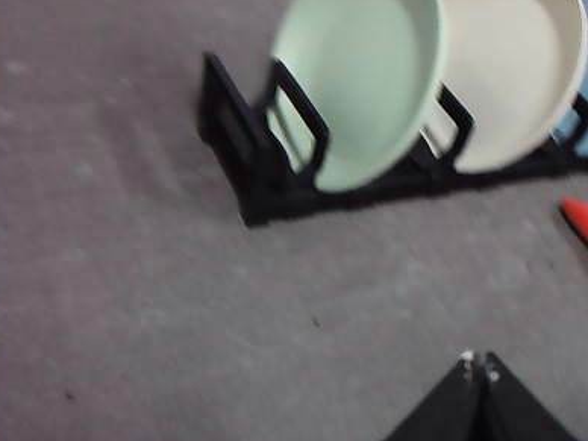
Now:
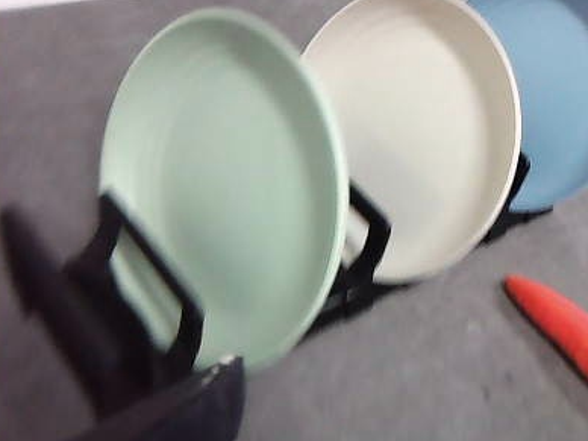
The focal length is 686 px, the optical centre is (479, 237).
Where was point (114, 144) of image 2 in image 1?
[288, 34]
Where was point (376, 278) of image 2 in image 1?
[455, 166]
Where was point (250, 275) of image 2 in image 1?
[366, 127]
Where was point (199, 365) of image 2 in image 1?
[318, 184]
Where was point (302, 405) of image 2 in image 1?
[386, 236]
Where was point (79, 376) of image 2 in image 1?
[236, 177]
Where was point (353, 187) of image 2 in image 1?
[451, 91]
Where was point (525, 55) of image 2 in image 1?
out of view
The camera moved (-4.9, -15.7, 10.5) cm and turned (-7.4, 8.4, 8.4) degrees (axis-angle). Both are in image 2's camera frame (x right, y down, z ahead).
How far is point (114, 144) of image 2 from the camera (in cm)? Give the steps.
Match in image 1: (288, 34)
Lens distortion: small
Corrected for the turn = (288, 34) rotated by (7.4, -8.4, -8.4) degrees = (124, -40)
Parallax in y = -40 - 144 = -184 px
Pixels from centre = -40 - 237 = -277 px
Depth = (focal length × move down - pixels from centre × move ahead) / parallax = (686 × (-15.7) - (-277) × 10.5) / (-184) = (-10770.2 - (-2908.5)) / (-184) = -7861.7 / (-184) = 42.7 cm
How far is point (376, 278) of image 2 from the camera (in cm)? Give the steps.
Match in image 1: (455, 166)
Lens distortion: small
Corrected for the turn = (455, 166) rotated by (7.4, -8.4, -8.4) degrees = (334, 85)
Parallax in y = 85 - 278 = -193 px
Pixels from centre = 85 - 237 = -152 px
Depth = (focal length × move down - pixels from centre × move ahead) / parallax = (686 × (-15.7) - (-152) × 10.5) / (-193) = (-10770.2 - (-1596)) / (-193) = -9174.2 / (-193) = 47.5 cm
